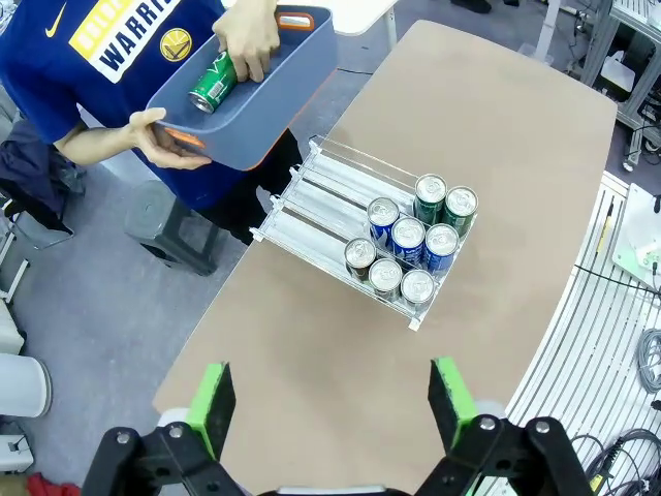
[INFO] the blue POCARI SWEAT can at (441, 240) width (real): 4.8cm
